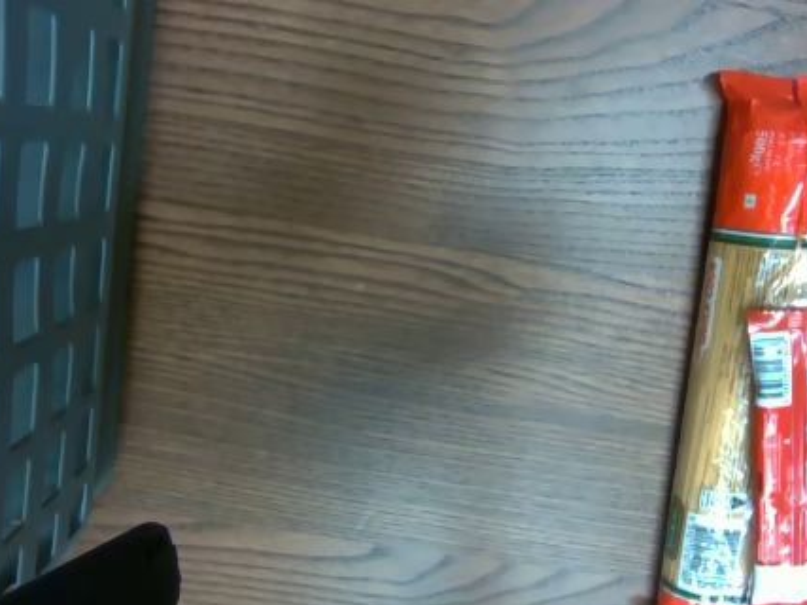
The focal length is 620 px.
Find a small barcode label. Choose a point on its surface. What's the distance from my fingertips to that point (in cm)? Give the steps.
Where the fingertips would meet: pixel (487, 559), depth ≈ 9.5 cm
Small barcode label: pixel (768, 343), depth ≈ 25.7 cm
Ahead = object depth − fingertip depth = 25.7 − 9.5 = 16.2 cm
Right of the fingertips ≈ 11.6 cm
Down from the fingertips ≈ -3.3 cm
Straight-line distance = √(ahead² + right² + down²) = √(16.2² + 11.6² + (-3.3)²) = 20.2 cm
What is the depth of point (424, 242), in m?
0.285
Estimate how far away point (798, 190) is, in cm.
24.7
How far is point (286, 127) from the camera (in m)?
0.271
